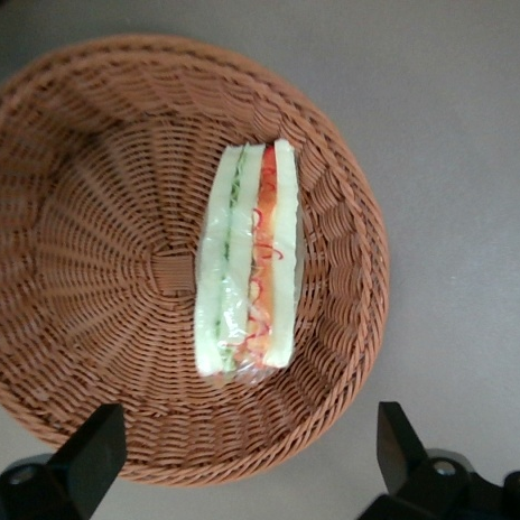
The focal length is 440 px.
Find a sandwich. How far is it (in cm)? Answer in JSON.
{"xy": [250, 262], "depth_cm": 23.0}
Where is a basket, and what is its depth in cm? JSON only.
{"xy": [67, 167], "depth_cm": 29.8}
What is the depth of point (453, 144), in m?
0.298
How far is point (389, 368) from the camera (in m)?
0.337
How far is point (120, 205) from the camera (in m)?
0.304
